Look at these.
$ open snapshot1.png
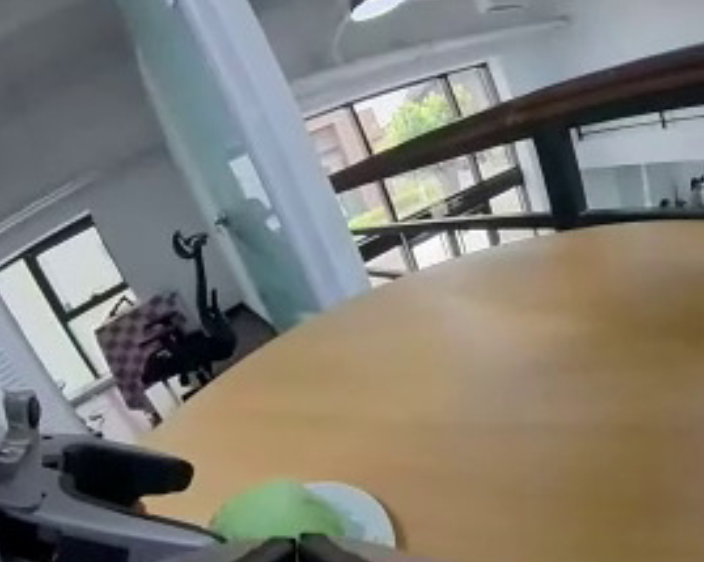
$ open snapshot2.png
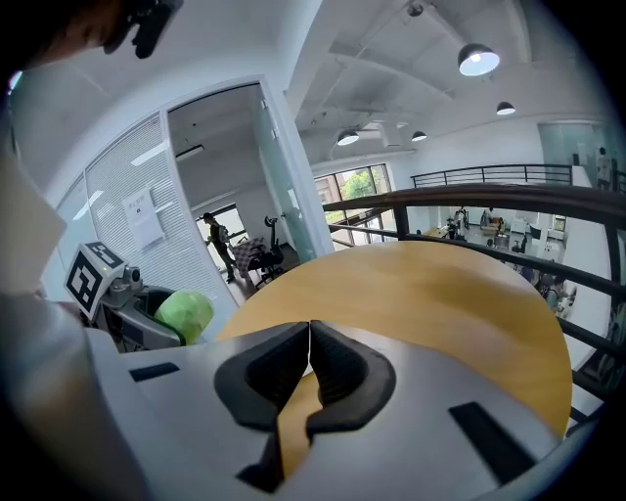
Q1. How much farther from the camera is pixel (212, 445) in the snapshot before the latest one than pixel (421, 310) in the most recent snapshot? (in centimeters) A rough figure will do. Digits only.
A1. 14

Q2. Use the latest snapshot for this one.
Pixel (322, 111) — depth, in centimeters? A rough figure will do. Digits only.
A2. 286

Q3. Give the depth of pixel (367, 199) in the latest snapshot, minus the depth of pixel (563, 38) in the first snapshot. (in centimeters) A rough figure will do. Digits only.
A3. -429

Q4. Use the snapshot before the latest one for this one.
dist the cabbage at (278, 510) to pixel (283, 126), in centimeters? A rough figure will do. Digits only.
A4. 117

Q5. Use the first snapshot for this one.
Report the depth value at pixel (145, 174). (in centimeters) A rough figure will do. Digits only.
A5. 359

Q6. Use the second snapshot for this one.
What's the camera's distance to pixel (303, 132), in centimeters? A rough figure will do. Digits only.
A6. 346

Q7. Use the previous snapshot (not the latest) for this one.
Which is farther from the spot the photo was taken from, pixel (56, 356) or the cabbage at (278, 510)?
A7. pixel (56, 356)

